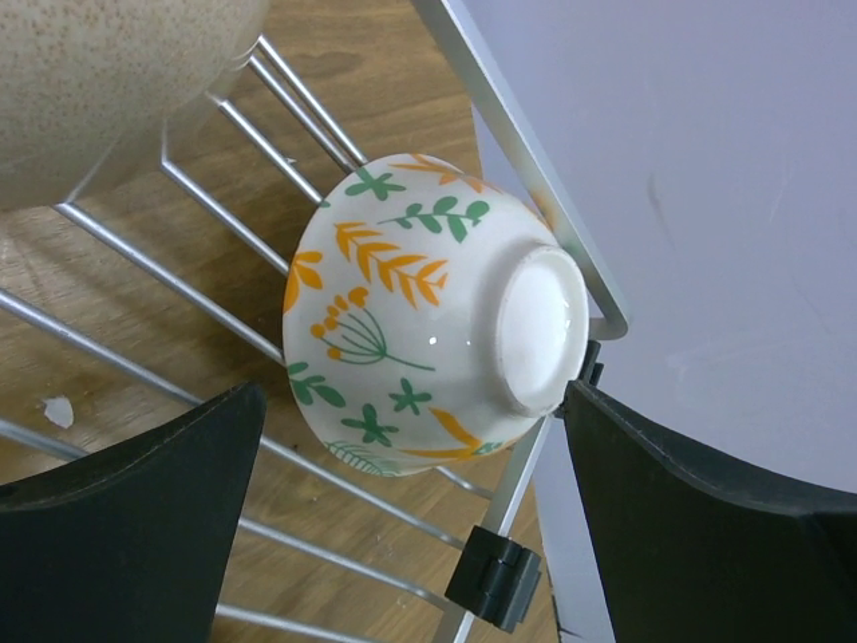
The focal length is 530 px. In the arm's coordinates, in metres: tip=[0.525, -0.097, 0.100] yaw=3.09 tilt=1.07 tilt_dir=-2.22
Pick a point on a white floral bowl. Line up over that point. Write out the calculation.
White floral bowl: at (435, 311)
Where the gripper would land: (410, 393)
Error right in the image ~ 0.004 m
Error up in the image ~ 0.023 m
Image right, in the arm's axes = (cos(yaw), sin(yaw)) = (cos(3.09), sin(3.09)) = (-0.999, 0.052)
Image up, in the arm's axes = (-sin(yaw), cos(yaw)) = (-0.052, -0.999)
Move = error right * image right + error up * image up = 0.004 * (-0.999, 0.052) + 0.023 * (-0.052, -0.999) = (-0.005, -0.023) m
Target = tip + move = (0.525, -0.097) + (-0.005, -0.023) = (0.520, -0.120) m
Distance to move = sqrt((-0.005)**2 + (-0.023)**2) = 0.024 m
Lined up already (within 0.02 m)? 0.024 >= 0.02, so no
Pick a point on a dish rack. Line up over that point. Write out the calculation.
Dish rack: at (447, 20)
Where the gripper would land: (410, 393)
Error right in the image ~ -0.002 m
Error up in the image ~ 0.096 m
Image right, in the arm's axes = (cos(yaw), sin(yaw)) = (cos(3.09), sin(3.09)) = (-0.999, 0.052)
Image up, in the arm's axes = (-sin(yaw), cos(yaw)) = (-0.052, -0.999)
Move = error right * image right + error up * image up = -0.002 * (-0.999, 0.052) + 0.096 * (-0.052, -0.999) = (-0.003, -0.096) m
Target = tip + move = (0.525, -0.097) + (-0.003, -0.096) = (0.522, -0.193) m
Distance to move = sqrt((-0.003)**2 + (-0.096)**2) = 0.096 m
Lined up already (within 0.02 m)? 0.096 >= 0.02, so no
